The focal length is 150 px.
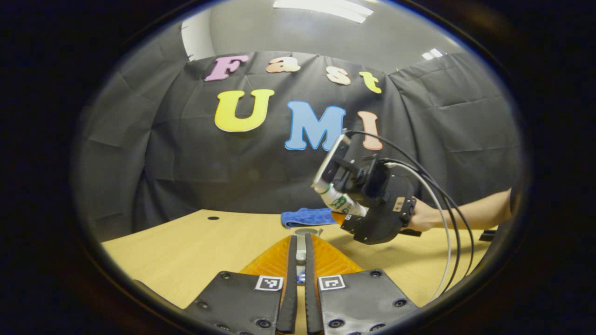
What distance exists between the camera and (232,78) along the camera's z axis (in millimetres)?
746

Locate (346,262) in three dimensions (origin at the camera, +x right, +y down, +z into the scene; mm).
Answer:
(31, 72, 82)

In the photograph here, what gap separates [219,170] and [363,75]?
135.4cm

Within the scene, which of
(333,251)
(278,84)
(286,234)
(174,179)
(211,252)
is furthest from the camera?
(278,84)

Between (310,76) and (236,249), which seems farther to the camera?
(310,76)

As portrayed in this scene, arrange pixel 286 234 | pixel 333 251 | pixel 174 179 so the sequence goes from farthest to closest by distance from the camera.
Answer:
pixel 174 179 → pixel 286 234 → pixel 333 251

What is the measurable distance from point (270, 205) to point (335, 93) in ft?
3.003

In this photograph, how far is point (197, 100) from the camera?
2.263ft

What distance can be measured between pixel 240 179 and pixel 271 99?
558 mm

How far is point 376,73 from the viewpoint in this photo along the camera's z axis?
3.216 feet

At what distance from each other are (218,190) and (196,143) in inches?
13.35

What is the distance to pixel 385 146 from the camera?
91.1cm

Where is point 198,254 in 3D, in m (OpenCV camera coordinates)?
(-0.273, 0.250, 0.261)

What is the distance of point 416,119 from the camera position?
794mm

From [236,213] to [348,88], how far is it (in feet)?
3.923

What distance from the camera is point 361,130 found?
90.2 centimetres

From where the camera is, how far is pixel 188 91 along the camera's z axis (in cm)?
67.1

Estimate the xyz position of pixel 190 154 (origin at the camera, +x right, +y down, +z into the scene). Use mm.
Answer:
(-645, -111, 689)

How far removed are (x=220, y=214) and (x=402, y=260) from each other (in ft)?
2.651

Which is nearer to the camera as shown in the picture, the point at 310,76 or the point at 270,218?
the point at 270,218

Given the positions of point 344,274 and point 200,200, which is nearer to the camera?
point 344,274

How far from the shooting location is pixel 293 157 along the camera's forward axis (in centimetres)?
81.2

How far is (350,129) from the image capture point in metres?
0.886
